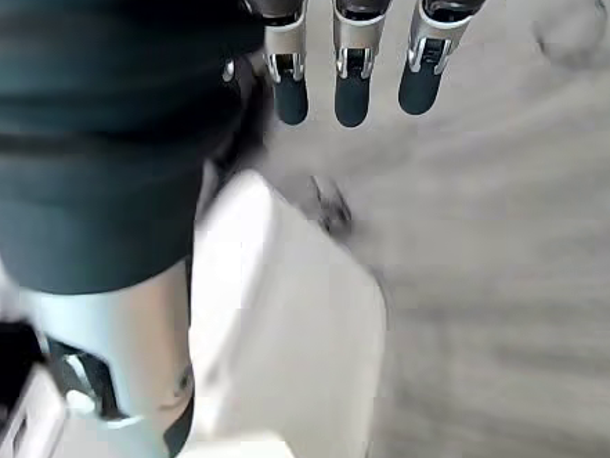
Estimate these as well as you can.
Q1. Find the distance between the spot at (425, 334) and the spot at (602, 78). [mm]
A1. 606 millimetres

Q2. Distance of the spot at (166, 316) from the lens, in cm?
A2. 7.4 centimetres

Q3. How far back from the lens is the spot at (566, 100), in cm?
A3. 87.3 centimetres

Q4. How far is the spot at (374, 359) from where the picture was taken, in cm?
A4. 96.2 centimetres

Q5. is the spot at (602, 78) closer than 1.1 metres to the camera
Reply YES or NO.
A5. YES

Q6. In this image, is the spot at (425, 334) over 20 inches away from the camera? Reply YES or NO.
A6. YES

